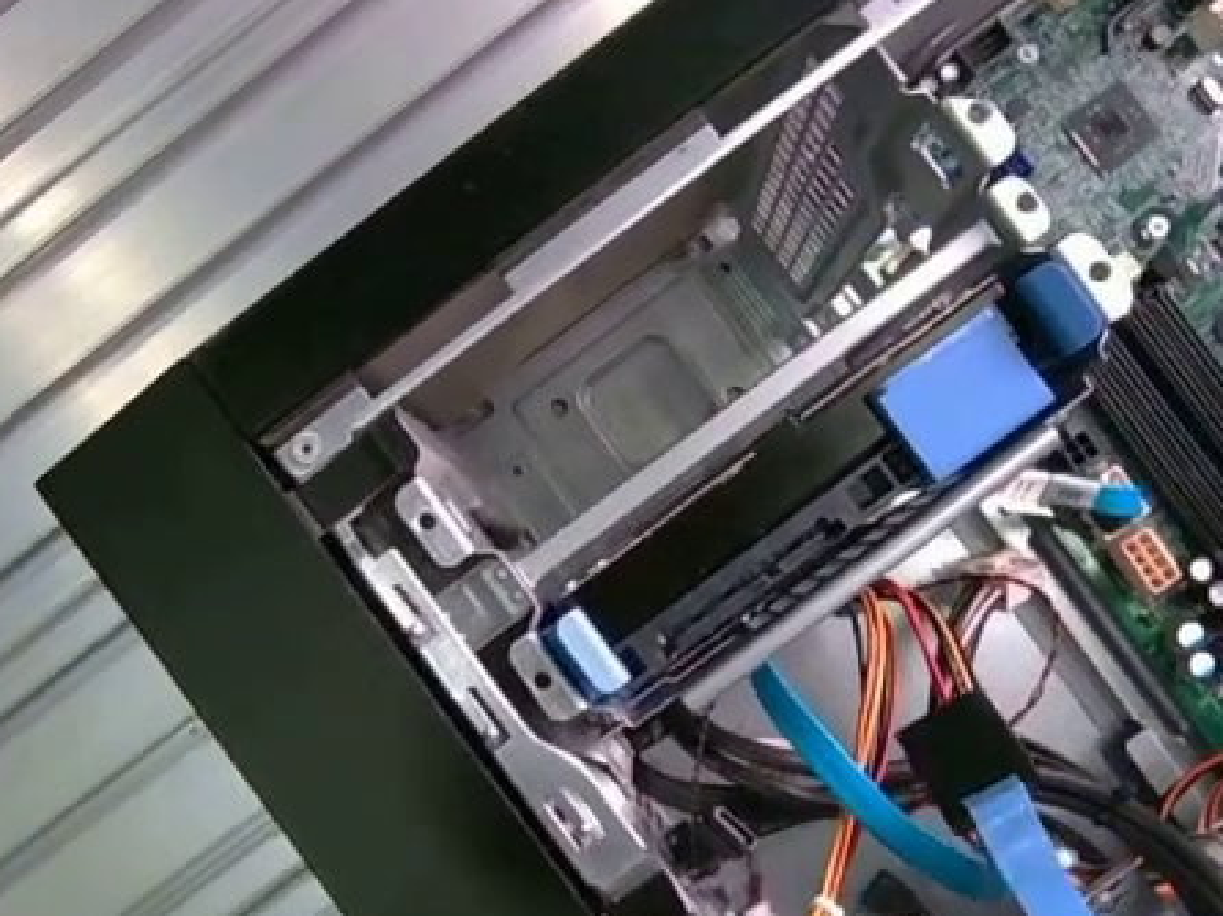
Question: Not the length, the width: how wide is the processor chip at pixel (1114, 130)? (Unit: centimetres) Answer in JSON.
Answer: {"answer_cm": 2.3}

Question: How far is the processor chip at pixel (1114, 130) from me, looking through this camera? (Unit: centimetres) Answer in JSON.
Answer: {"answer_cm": 32.8}

